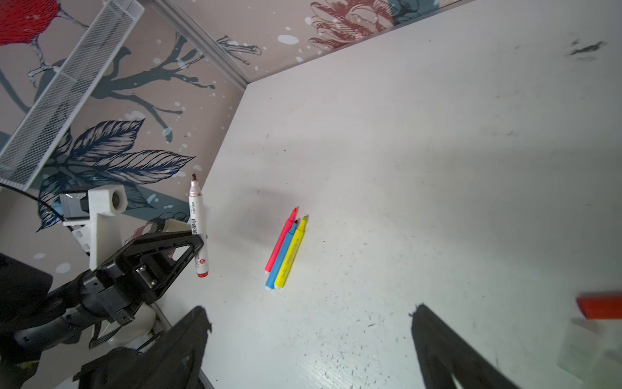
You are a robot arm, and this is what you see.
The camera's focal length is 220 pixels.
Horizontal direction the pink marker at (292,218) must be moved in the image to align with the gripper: right.
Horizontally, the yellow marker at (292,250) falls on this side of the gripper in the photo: left
